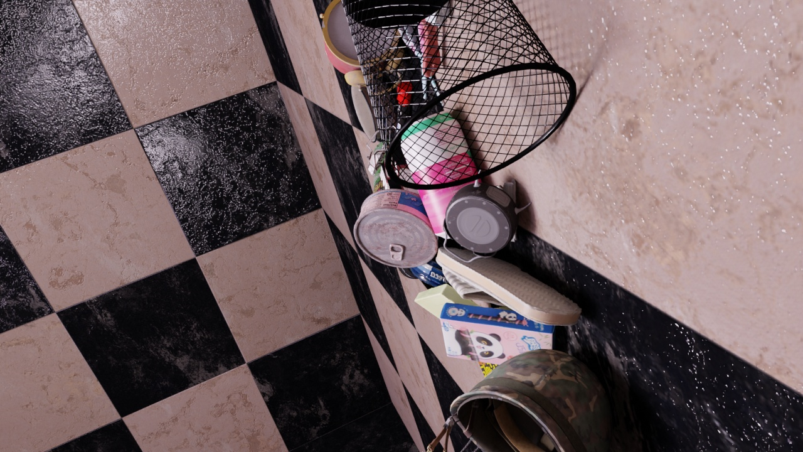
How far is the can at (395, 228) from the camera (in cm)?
88.0
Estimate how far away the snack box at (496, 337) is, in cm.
79.9
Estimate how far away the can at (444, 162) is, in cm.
81.2
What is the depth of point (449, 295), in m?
0.884
